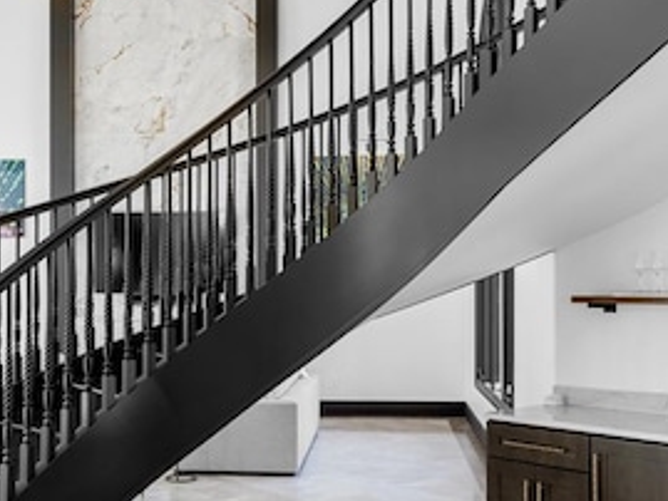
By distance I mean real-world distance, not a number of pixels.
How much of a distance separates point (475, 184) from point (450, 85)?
464 mm

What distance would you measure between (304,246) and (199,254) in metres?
0.46

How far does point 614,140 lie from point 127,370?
2233 millimetres

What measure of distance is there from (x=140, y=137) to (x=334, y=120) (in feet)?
21.0

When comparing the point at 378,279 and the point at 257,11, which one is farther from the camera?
the point at 257,11

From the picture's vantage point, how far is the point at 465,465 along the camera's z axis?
23.6ft

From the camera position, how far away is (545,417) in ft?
14.6

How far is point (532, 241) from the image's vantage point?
467 centimetres

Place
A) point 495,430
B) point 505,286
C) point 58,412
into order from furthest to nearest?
1. point 505,286
2. point 495,430
3. point 58,412

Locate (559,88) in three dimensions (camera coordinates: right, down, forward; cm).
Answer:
(82, -59, 320)

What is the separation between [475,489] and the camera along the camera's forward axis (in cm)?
634

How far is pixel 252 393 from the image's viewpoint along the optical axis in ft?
12.0

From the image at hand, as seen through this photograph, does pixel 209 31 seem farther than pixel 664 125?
Yes

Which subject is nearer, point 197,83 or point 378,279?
point 378,279

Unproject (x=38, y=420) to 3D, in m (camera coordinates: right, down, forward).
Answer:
(-1.44, 0.83, 4.08)

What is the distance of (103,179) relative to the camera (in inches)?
384

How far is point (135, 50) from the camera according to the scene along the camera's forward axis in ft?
32.0

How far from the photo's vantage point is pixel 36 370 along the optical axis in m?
3.58

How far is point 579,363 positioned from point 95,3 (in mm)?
7244

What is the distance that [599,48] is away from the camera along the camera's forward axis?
3084mm

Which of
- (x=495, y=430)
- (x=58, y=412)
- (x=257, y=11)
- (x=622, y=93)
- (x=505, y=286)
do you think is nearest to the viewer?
(x=622, y=93)

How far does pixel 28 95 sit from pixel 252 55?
2639 mm

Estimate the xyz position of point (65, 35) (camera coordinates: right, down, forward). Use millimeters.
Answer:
(-3053, -2426, 9755)
